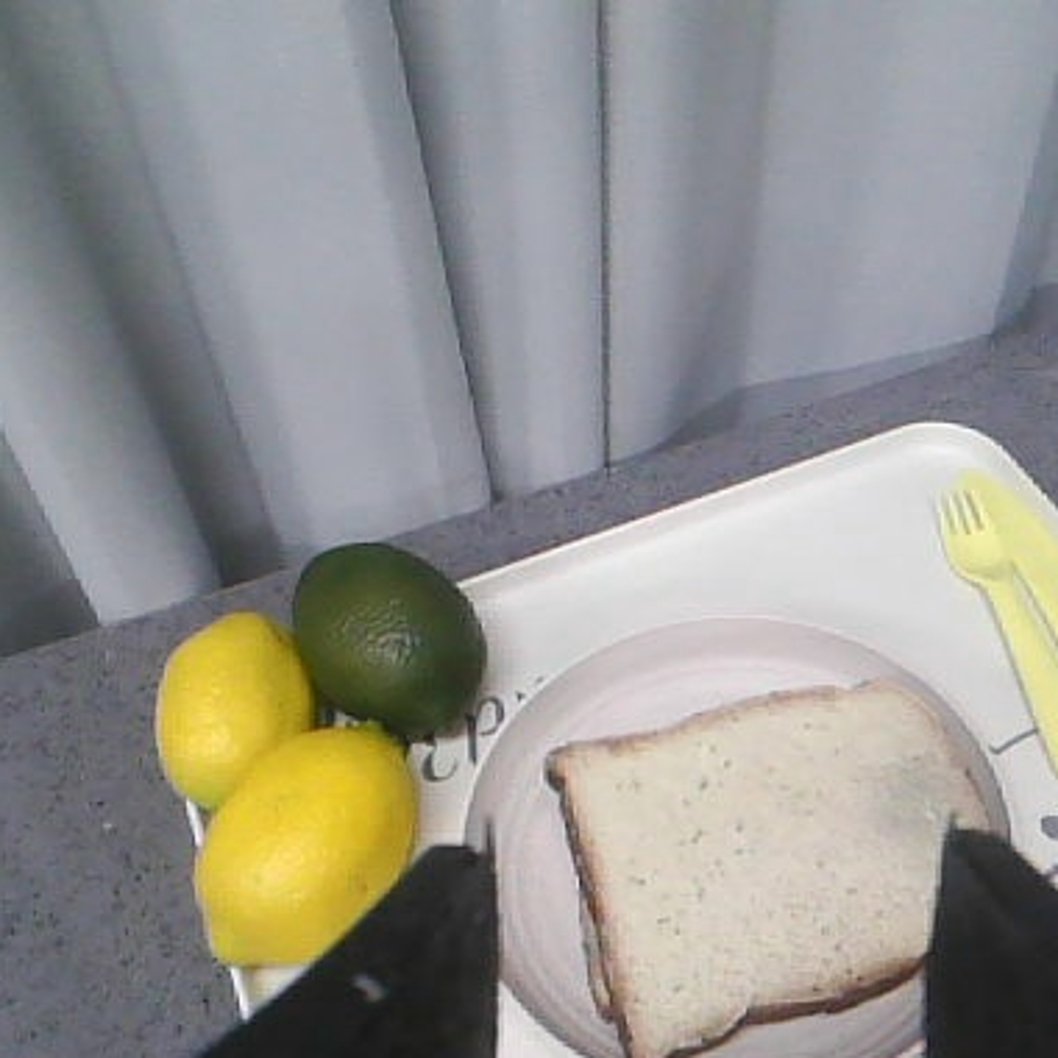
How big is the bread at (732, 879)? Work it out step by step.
True size: about 13.9 cm
Edges: (587, 915), (988, 818)
Size in the image = sqrt((988 - 587)^2 + (915 - 818)^2) = 413 px
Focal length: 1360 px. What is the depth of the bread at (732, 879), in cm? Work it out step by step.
Depth = focal length * true size / size in the image = 1360 * 13.9 / 413 = 45.8 cm
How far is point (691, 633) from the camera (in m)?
0.55
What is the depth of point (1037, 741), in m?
0.54
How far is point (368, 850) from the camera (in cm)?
46.1
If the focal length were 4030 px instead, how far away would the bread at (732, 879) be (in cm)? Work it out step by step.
Depth = focal length * true size / size in the image = 4030 * 13.9 / 413 = 135.6 cm
